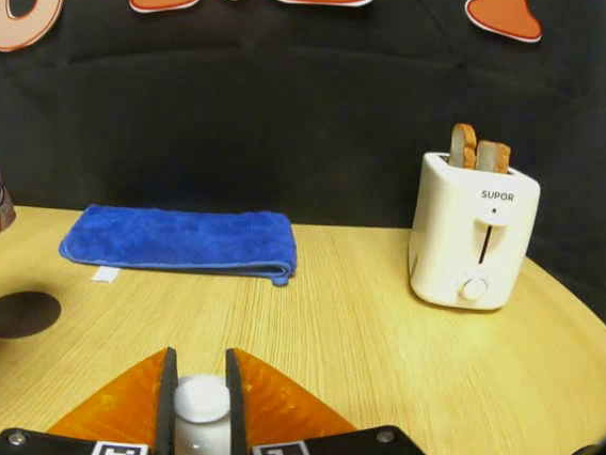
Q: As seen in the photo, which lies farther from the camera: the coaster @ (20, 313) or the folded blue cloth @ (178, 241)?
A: folded blue cloth
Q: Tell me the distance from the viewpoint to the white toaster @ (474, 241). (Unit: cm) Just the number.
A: 30.3
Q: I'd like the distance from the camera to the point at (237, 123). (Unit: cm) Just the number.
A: 47.4
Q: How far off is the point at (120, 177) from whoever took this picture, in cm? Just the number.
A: 51.3
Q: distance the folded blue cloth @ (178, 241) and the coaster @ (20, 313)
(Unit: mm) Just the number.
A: 236
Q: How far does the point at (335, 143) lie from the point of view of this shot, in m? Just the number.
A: 0.489
